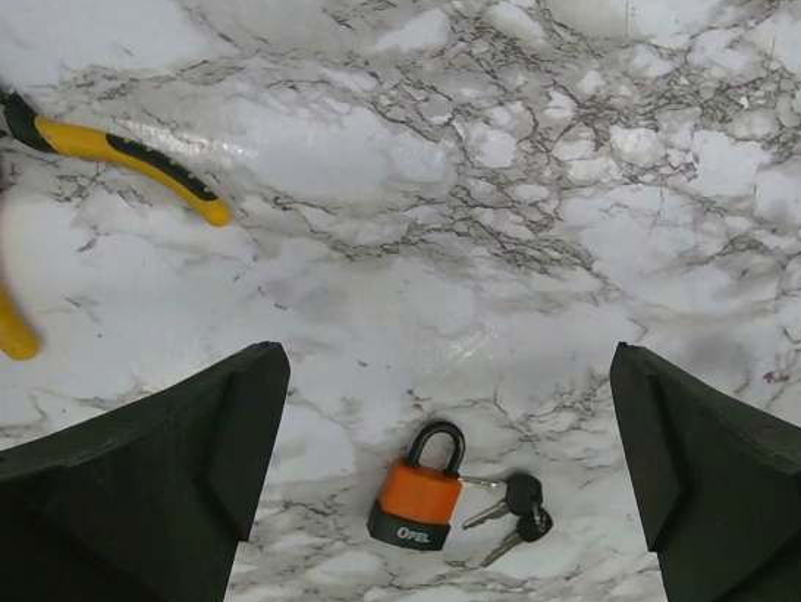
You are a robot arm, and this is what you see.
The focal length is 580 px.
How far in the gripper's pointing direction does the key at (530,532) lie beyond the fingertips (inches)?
Roughly 1.4 inches ahead of the tips.

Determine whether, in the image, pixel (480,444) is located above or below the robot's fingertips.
In the image, pixel (480,444) is below the robot's fingertips.

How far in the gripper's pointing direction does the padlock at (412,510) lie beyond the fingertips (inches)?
Roughly 1.2 inches ahead of the tips.

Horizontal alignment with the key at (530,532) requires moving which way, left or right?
Right, that's it.

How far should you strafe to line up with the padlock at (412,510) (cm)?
Should be 2.8 centimeters to the left.

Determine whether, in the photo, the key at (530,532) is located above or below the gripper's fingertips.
In the photo, the key at (530,532) is below the gripper's fingertips.

